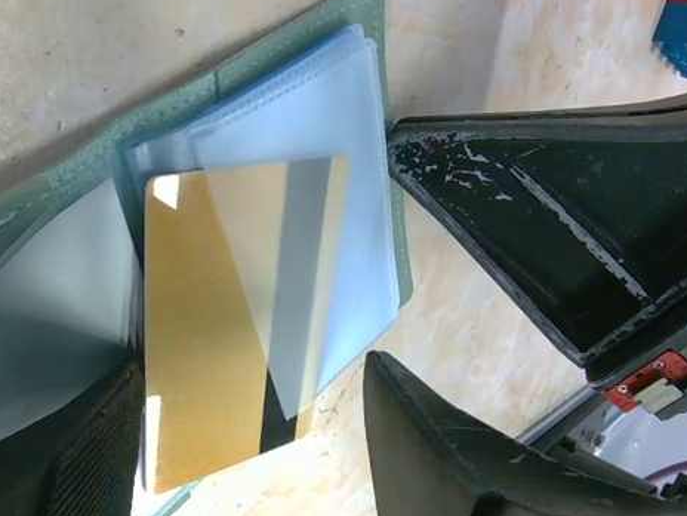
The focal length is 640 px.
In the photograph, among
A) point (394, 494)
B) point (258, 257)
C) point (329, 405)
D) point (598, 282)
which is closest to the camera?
point (394, 494)

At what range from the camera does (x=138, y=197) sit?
0.13 meters

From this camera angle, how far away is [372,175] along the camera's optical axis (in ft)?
0.57

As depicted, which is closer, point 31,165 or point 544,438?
point 31,165

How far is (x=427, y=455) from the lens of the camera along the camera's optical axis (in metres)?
0.09

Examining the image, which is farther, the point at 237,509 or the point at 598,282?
the point at 237,509

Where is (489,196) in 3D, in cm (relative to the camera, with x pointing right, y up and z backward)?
(3.9, 1.6, -18.1)

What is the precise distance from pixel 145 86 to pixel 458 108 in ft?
0.41

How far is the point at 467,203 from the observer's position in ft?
0.60

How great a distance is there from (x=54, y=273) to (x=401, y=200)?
125 mm

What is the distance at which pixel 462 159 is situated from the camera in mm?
179

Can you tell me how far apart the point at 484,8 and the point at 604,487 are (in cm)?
17.4

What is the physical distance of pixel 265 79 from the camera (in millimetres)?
141

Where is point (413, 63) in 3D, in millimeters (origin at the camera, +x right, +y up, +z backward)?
(20, 57, -196)

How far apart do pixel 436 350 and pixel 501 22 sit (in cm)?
12.8

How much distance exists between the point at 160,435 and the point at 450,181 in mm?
102

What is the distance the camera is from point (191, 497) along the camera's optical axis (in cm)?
18.1

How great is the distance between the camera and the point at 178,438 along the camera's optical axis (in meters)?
0.15

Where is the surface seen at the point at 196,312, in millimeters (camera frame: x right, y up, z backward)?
(-33, -12, -140)

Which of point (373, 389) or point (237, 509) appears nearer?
point (373, 389)

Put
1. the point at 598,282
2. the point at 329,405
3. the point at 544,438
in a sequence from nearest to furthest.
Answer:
1. the point at 598,282
2. the point at 329,405
3. the point at 544,438

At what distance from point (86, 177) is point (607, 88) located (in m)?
0.27

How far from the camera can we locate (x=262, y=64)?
146mm
